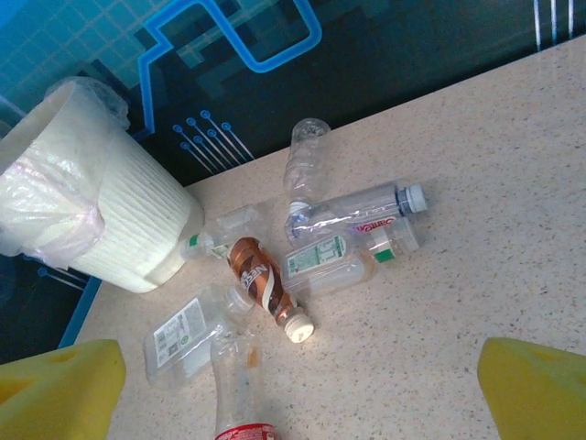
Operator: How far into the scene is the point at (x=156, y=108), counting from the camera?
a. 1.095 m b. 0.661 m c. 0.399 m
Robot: b
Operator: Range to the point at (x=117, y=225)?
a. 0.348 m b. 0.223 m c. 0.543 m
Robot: c
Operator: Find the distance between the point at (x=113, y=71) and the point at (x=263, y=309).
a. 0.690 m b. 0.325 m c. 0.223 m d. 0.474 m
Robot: d
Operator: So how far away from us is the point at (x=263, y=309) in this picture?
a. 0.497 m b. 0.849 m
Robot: a
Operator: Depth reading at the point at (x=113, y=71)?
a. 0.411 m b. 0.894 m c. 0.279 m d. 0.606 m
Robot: d
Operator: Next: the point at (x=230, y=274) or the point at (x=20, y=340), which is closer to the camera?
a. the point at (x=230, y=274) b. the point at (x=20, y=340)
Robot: a
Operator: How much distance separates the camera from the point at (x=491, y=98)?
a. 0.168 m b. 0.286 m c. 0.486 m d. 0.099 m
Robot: c
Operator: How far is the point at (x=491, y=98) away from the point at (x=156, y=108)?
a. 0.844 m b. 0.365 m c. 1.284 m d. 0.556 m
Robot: d
